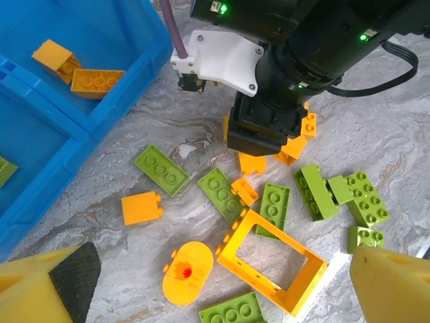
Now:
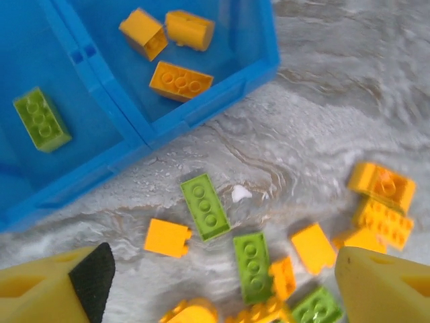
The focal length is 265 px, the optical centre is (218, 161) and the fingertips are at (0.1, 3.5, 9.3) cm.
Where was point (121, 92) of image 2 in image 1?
[52, 90]
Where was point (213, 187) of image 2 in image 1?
[162, 153]
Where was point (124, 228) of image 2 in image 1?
[101, 220]
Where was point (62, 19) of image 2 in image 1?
out of view
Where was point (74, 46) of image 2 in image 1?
out of view
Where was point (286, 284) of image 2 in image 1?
[250, 194]
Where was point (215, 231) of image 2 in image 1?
[179, 185]
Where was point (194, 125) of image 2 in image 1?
[125, 110]
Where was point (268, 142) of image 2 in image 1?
[190, 104]
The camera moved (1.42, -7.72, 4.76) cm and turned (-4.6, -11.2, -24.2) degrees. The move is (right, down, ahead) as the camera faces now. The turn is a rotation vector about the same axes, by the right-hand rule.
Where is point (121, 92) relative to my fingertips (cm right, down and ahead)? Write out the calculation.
Same point in image 1: (52, 90)
Lens distortion: small
With the camera's turn undone = (52, 90) rotated by (4.6, 11.2, 24.2) degrees = (156, 25)
Parallax in y = 25 - 92 = -67 px
Pixels from centre = 25 - 161 = -136 px
Depth = (focal length * move down - pixels from centre * move ahead) / parallax = (265 * (-7.72) - (-136) * 4.76) / (-67) = (-2045.8 - (-647.36)) / (-67) = -1398.44 / (-67) = 20.9 cm
Right of the camera = (x - centre x) * depth / focal length = (121 - 218) * 20.9 / 265 = -7.7 cm
Down from the camera = (y - centre y) * depth / focal length = (92 - 161) * 20.9 / 265 = -5.4 cm
From the fingertips = (right, down, depth) - fingertips = (-7.7, -5.4, 20.9) - (0.1, 3.5, 9.3) = (-7.8, -8.9, 11.6) cm
Between the fingers? no
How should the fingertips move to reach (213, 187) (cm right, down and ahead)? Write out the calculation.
Same point in image 1: (162, 153)
Lens distortion: small
With the camera's turn undone = (162, 153) rotated by (4.6, 11.2, 24.2) degrees = (225, 121)
Parallax in y = 121 - 187 = -66 px
Pixels from centre = 121 - 161 = -40 px
Depth = (focal length * move down - pixels from centre * move ahead) / parallax = (265 * (-7.72) - (-40) * 4.76) / (-66) = (-2045.8 - (-190.4)) / (-66) = -1855.4 / (-66) = 28.1 cm
Right of the camera = (x - centre x) * depth / focal length = (213 - 218) * 28.1 / 265 = -0.5 cm
Down from the camera = (y - centre y) * depth / focal length = (187 - 161) * 28.1 / 265 = 2.8 cm
From the fingertips = (right, down, depth) - fingertips = (-0.5, 2.8, 28.1) - (0.1, 3.5, 9.3) = (-0.6, -0.7, 18.8) cm
Between the fingers? no
